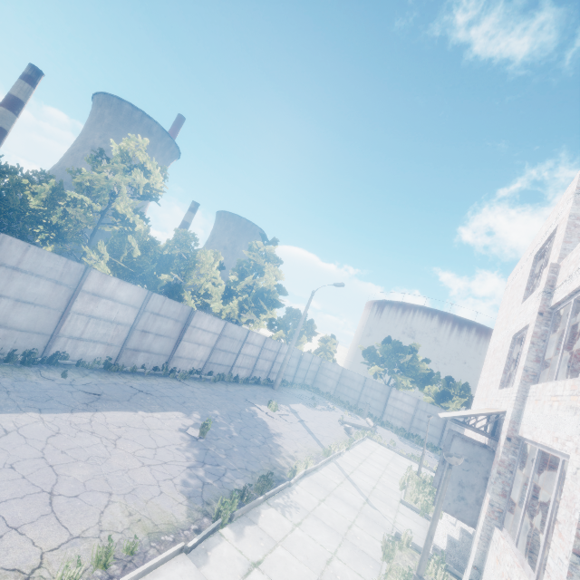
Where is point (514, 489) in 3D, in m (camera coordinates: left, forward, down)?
(-5.53, 7.15, 4.93)

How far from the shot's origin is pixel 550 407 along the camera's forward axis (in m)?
5.94

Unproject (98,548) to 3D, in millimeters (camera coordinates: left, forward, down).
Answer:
(2822, 4270, 3809)

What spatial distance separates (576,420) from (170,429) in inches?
398

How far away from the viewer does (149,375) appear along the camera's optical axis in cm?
1404

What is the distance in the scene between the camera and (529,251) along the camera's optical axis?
13.2 metres

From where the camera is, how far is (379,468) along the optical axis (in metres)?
14.4

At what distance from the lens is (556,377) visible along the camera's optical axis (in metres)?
6.48

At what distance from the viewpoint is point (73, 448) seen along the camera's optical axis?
659 centimetres

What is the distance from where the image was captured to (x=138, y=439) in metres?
8.07

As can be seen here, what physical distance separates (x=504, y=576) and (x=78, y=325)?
14.5 metres

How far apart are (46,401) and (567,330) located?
1337 centimetres

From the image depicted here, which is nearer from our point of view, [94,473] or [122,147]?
[94,473]

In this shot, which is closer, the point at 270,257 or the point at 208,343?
the point at 208,343

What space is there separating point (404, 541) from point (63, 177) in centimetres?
9017

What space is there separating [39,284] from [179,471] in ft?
27.0

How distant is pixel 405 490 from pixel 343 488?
4409 millimetres

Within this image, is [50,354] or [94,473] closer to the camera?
[94,473]

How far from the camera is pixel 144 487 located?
20.6ft

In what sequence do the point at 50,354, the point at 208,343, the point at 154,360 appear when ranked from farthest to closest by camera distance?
the point at 208,343, the point at 154,360, the point at 50,354

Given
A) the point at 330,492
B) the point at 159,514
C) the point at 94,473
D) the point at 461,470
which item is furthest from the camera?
the point at 330,492

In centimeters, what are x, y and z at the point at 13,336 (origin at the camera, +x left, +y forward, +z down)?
(944, 989, 159)

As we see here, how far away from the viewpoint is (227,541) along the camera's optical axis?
18.8 feet
